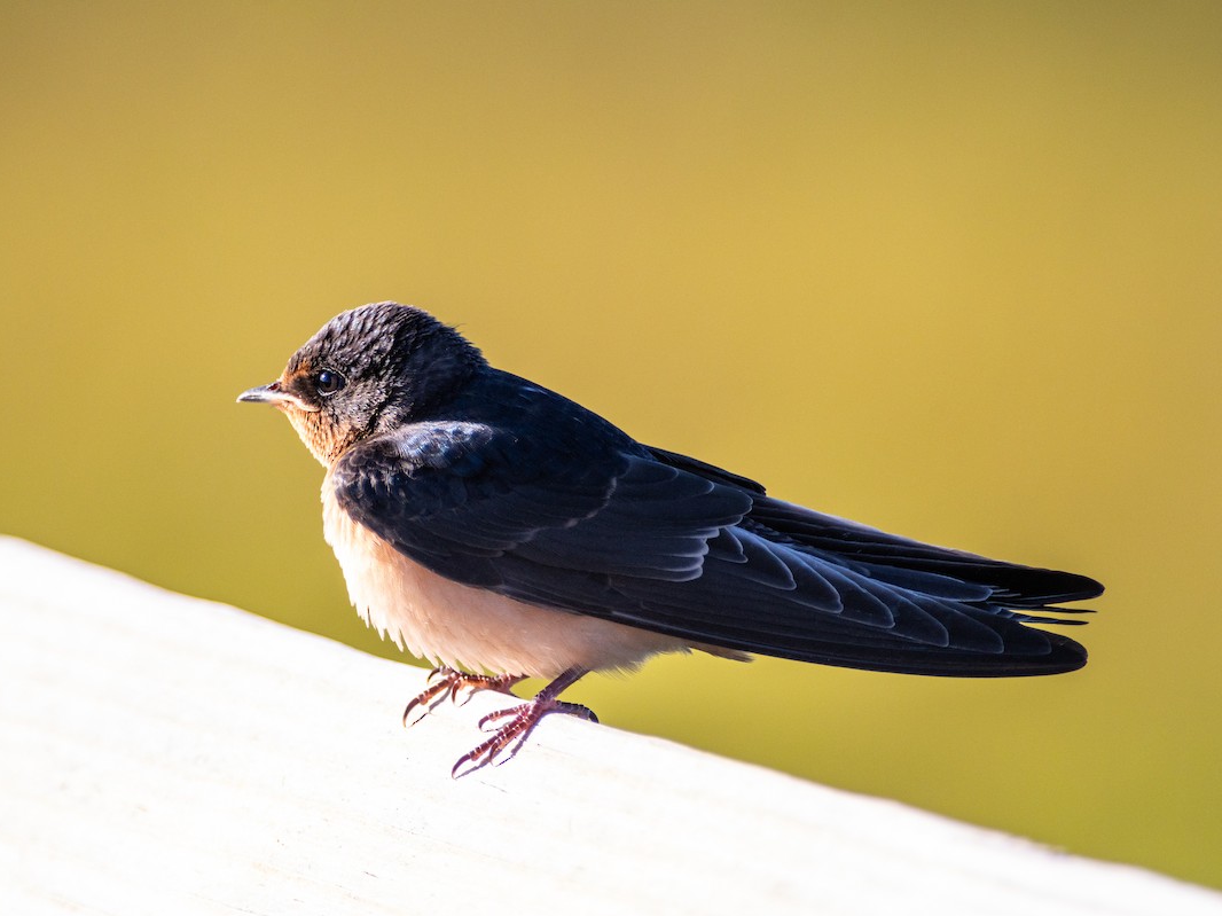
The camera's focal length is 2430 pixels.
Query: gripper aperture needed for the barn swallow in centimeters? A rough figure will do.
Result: 5
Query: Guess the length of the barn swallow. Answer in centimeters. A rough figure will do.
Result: 14
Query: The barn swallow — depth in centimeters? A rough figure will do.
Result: 38
